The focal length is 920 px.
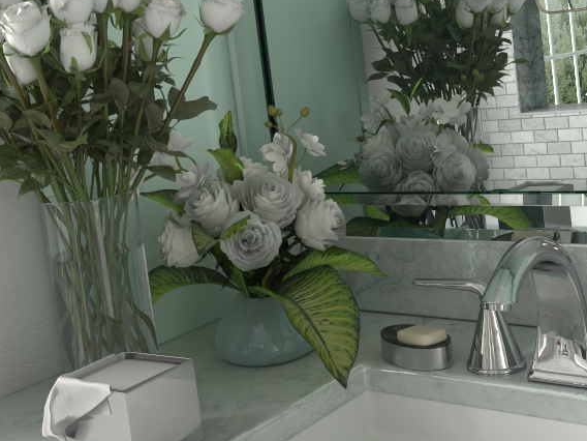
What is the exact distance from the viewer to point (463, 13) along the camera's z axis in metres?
1.41

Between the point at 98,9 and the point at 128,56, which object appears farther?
the point at 128,56

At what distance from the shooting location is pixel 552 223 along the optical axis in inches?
54.3

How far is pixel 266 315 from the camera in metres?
1.41

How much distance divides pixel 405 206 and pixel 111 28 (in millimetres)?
573

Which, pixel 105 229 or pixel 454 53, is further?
pixel 454 53

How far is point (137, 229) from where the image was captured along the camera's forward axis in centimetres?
126

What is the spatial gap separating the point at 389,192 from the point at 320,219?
24 centimetres

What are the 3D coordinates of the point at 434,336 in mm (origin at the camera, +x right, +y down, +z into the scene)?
(199, 162, 1311)

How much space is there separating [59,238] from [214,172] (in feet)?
1.68

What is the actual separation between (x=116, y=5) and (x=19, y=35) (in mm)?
152

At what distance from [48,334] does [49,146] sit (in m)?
0.44

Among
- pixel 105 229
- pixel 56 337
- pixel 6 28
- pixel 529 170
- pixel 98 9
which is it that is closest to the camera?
pixel 6 28

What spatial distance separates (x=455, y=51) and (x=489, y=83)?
0.08 m

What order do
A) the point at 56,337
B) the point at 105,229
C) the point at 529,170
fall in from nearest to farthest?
the point at 105,229
the point at 529,170
the point at 56,337

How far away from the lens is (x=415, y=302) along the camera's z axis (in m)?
1.57

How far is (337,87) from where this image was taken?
159cm

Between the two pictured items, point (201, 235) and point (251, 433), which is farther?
point (201, 235)

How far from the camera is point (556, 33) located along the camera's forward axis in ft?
4.34

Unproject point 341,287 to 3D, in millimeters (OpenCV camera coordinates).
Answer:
(68, 93, 1309)

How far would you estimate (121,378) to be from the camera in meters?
1.12

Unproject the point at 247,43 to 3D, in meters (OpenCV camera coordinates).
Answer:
(-0.09, -0.33, 1.68)

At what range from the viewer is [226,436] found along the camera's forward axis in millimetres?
1177
